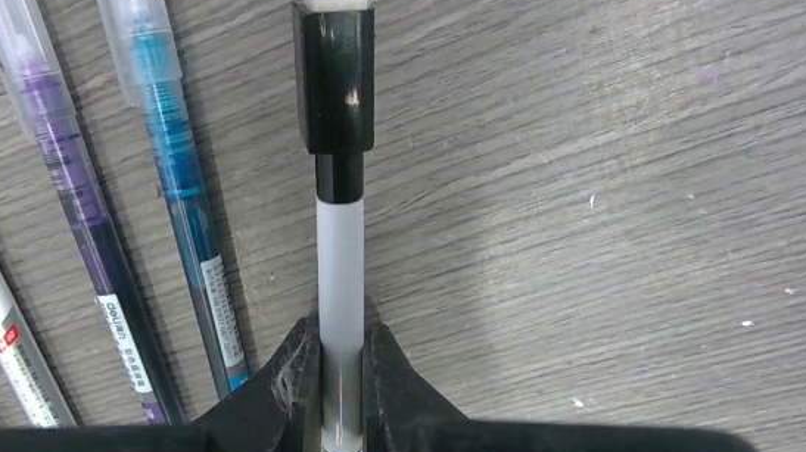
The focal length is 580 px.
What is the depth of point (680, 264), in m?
0.136
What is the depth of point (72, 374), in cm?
16.7
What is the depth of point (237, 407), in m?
0.092
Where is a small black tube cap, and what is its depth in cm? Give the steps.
Position in the image: (333, 40)
Opposite edges: (333, 12), (333, 153)
Size in pixels = 153 - 12 = 141 px
Actual size ~ 2.2 cm
Depth = focal length * actual size / size in pixels = 580 * 2.2 / 141 = 9.0 cm
